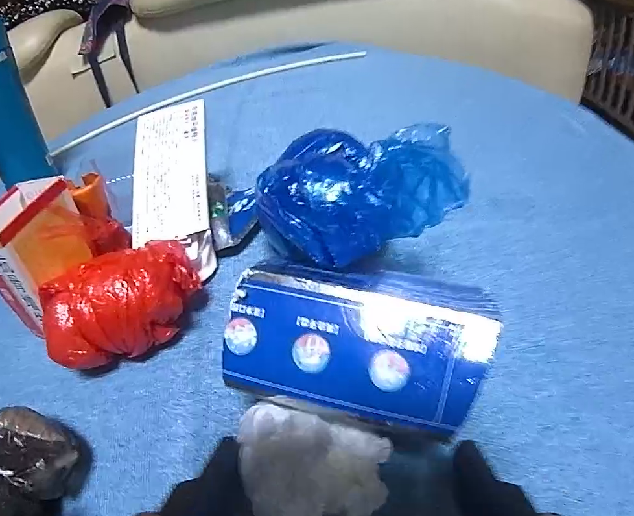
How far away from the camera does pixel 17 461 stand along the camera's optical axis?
0.108 m

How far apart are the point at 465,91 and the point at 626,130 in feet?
6.885

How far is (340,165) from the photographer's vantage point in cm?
14.1

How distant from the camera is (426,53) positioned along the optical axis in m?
0.638

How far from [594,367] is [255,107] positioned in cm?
39.7

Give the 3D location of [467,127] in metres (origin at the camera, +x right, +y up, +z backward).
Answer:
(0.135, 0.126, -0.338)

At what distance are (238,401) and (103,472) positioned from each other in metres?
0.067

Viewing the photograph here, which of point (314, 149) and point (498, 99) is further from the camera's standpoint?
point (498, 99)

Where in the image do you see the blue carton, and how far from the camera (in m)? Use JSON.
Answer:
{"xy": [356, 348], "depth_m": 0.113}

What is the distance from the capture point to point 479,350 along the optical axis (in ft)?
0.342

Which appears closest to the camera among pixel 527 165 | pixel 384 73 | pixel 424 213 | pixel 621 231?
pixel 424 213

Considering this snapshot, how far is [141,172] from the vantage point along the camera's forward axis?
0.664ft

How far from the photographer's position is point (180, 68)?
2.153ft

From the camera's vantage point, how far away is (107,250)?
19.4 centimetres

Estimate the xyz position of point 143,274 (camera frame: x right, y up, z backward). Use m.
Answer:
(-0.071, -0.004, -0.154)

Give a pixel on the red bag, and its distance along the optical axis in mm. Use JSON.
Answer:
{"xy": [117, 302], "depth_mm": 146}

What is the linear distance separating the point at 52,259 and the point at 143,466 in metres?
0.106

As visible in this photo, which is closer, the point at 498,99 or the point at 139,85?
the point at 498,99

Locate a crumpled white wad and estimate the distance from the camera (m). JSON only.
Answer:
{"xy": [312, 484], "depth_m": 0.113}

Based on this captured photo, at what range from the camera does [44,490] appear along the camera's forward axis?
0.361 feet
